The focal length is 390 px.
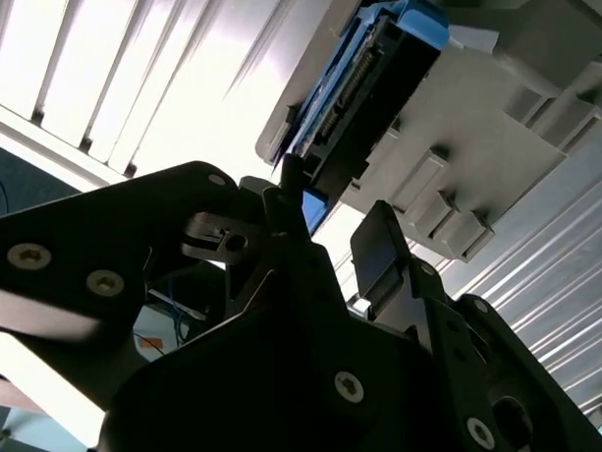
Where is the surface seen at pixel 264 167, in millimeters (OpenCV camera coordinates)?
(-30, -48, 320)

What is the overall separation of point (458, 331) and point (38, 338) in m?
0.09

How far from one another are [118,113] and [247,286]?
0.843 feet

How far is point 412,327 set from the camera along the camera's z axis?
0.10m

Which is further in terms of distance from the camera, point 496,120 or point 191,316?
point 191,316

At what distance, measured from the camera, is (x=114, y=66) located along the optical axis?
28.4 centimetres

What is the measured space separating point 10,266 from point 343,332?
5.9 centimetres

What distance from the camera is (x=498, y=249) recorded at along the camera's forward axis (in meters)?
0.35

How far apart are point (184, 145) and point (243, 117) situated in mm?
55

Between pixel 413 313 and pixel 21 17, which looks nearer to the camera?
pixel 413 313

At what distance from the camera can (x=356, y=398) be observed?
6.4cm

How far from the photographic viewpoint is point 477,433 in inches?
2.63

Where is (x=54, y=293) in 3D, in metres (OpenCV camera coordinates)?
(-0.041, 0.011, 0.064)

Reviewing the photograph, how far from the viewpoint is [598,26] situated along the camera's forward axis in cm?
13.2

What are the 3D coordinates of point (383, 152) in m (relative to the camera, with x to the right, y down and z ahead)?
(0.063, -0.055, 0.294)

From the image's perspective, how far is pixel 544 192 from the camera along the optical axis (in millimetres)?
319

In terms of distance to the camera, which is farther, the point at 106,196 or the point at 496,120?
the point at 496,120

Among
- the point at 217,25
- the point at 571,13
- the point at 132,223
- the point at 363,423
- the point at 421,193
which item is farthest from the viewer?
the point at 421,193

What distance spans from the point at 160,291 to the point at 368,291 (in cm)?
116.2

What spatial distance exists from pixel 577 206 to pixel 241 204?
330mm

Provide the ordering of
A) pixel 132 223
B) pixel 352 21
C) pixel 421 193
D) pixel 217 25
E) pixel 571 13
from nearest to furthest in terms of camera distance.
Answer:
pixel 132 223 → pixel 571 13 → pixel 352 21 → pixel 217 25 → pixel 421 193

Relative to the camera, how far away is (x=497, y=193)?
31.5 cm

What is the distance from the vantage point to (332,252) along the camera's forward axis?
0.36 metres
